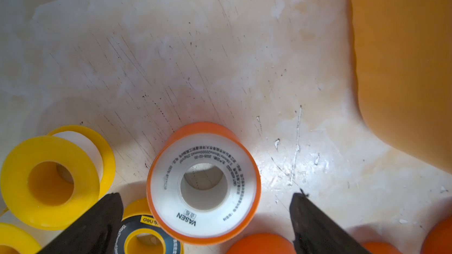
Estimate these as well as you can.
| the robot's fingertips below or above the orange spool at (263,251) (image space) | Above |
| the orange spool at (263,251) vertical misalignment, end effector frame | 0.058 meters down |
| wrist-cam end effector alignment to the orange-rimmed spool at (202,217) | 0.001 meters right / 0.025 meters down |
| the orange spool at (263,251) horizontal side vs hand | Right |
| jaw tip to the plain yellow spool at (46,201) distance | 0.096 meters |
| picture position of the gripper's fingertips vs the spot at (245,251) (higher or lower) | Higher |
